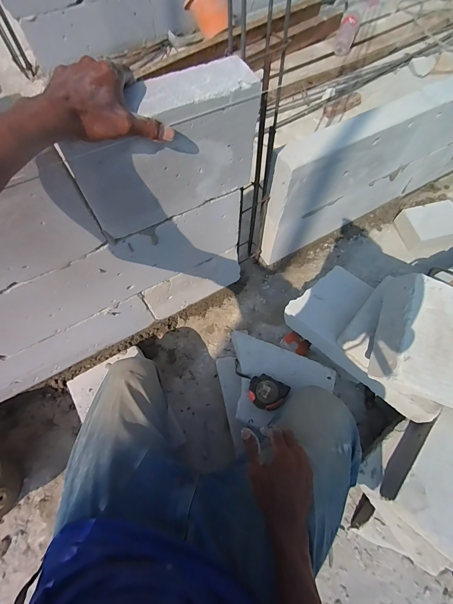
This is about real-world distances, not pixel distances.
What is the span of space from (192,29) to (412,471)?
198.6 centimetres

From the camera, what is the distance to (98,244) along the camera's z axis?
530mm

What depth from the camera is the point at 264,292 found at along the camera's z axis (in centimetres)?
98.5

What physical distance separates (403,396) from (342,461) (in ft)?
0.71

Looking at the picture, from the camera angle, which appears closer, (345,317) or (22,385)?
(345,317)

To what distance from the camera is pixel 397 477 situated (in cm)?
59.9

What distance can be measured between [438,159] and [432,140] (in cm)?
17.7

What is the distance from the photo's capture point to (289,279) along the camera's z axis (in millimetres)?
1003

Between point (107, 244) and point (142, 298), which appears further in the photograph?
point (142, 298)

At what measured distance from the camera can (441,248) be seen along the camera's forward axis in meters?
1.04

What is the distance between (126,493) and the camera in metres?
0.50

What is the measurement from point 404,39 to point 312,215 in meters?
1.35

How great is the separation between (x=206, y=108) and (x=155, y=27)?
4.909 feet

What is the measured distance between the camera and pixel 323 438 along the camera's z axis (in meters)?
0.54

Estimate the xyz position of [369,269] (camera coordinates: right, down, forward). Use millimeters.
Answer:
(488, -111, 1003)

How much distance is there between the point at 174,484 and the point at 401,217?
1.08 meters

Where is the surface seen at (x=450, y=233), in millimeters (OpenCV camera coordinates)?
(766, -234, 1002)

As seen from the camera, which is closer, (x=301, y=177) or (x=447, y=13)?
(x=301, y=177)

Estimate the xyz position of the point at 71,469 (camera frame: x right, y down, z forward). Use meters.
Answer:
(-0.272, 0.296, 0.531)

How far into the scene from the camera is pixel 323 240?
1049 mm

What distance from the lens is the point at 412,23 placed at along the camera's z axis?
147.5cm

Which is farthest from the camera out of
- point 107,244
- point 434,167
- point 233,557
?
point 434,167

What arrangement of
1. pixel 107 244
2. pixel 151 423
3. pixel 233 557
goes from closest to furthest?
pixel 233 557 < pixel 107 244 < pixel 151 423
